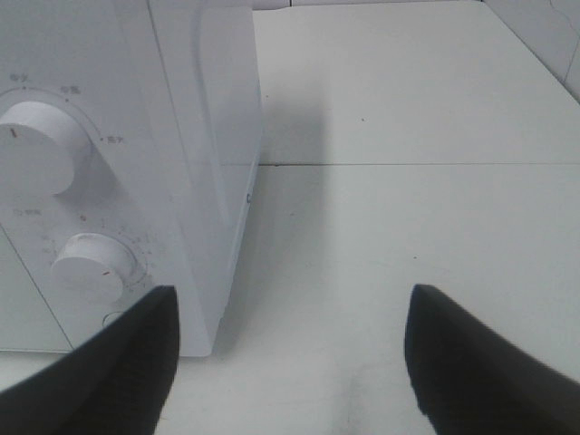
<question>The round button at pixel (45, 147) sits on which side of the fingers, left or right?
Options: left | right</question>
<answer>left</answer>
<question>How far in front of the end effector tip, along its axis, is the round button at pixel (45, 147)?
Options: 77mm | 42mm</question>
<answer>77mm</answer>
